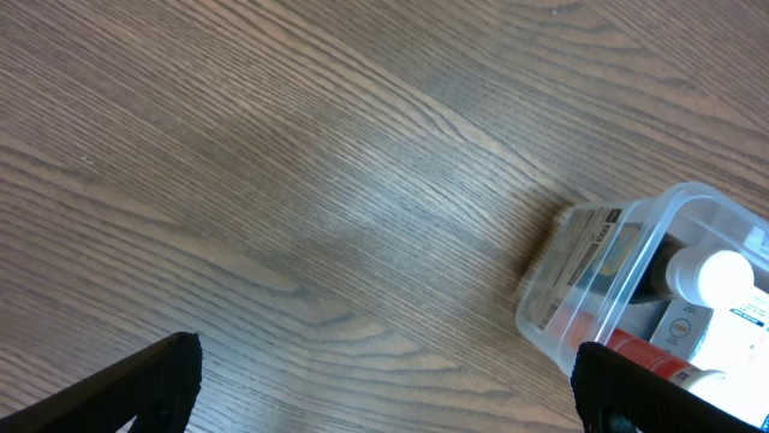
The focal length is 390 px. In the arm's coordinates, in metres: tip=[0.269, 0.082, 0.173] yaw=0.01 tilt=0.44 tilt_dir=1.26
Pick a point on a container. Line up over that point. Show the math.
Container: pixel (591, 265)
Spot straight below the gripper: (345, 255)
Error right in the image ~ 0.142 m
Error up in the image ~ 0.002 m
Image right, in the arm's axes = (cos(yaw), sin(yaw)) = (cos(0.01), sin(0.01)) = (1.000, 0.010)
Image up, in the arm's axes = (-sin(yaw), cos(yaw)) = (-0.010, 1.000)
Move = error right * image right + error up * image up = 0.142 * (1.000, 0.010) + 0.002 * (-0.010, 1.000) = (0.142, 0.003) m
Target = tip + move = (0.269, 0.082) + (0.142, 0.003) = (0.411, 0.085) m
Length of the move = sqrt(0.142**2 + 0.003**2) = 0.142 m
Lined up to begin with (within 0.02 m)? 0.142 >= 0.02, so no
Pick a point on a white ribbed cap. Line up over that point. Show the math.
White ribbed cap: pixel (709, 274)
Spot straight below the gripper: (345, 255)
Error right in the image ~ 0.169 m
Error up in the image ~ 0.004 m
Image right, in the arm's axes = (cos(yaw), sin(yaw)) = (cos(0.01), sin(0.01)) = (1.000, 0.010)
Image up, in the arm's axes = (-sin(yaw), cos(yaw)) = (-0.010, 1.000)
Move = error right * image right + error up * image up = 0.169 * (1.000, 0.010) + 0.004 * (-0.010, 1.000) = (0.169, 0.006) m
Target = tip + move = (0.269, 0.082) + (0.169, 0.006) = (0.438, 0.088) m
Length of the move = sqrt(0.169**2 + 0.006**2) = 0.169 m
Lined up to begin with (within 0.02 m)? 0.169 >= 0.02, so no
